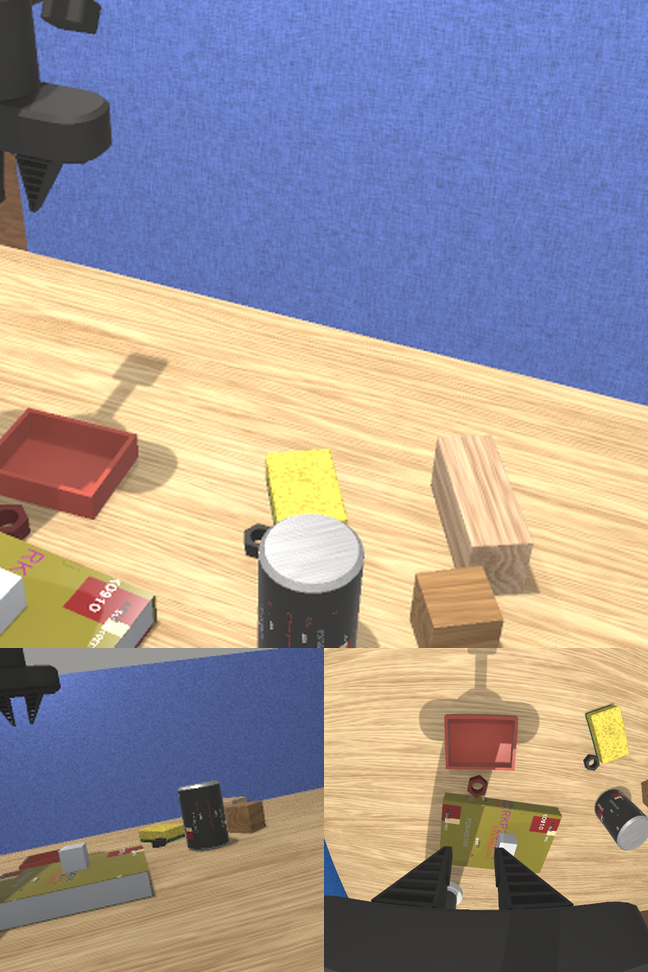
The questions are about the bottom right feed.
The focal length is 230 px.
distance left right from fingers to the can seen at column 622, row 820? right by 0.243 meters
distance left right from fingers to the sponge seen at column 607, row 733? right by 0.219 meters
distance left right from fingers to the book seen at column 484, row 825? right by 0.015 meters
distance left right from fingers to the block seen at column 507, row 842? right by 0.053 meters
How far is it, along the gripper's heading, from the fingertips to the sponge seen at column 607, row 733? 0.242 meters
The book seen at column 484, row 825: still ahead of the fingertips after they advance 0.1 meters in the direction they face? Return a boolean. true
